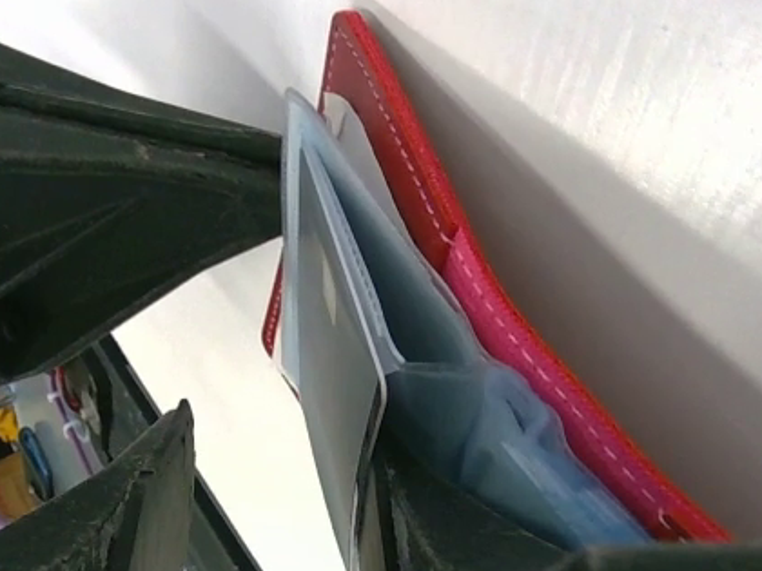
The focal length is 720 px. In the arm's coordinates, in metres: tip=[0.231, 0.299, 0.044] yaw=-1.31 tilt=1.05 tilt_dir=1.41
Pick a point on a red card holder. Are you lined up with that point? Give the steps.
Red card holder: at (358, 71)
Spot straight below the gripper: (386, 380)
Gap right in the picture ≈ -0.002 m
Gap up in the picture ≈ 0.068 m
Picture right, in the arm's axes = (cos(yaw), sin(yaw)) = (cos(-1.31), sin(-1.31)) = (0.258, -0.966)
Picture up, in the arm's axes = (-sin(yaw), cos(yaw)) = (0.966, 0.258)
Move = gap right × picture right + gap up × picture up = -0.002 × (0.258, -0.966) + 0.068 × (0.966, 0.258) = (0.065, 0.019) m
Target = tip + move = (0.231, 0.299) + (0.065, 0.019) = (0.296, 0.318) m
Distance to move = √(0.065² + 0.019²) = 0.068 m
Lined up (within 0.02 m)? 0.068 ≥ 0.02, so no
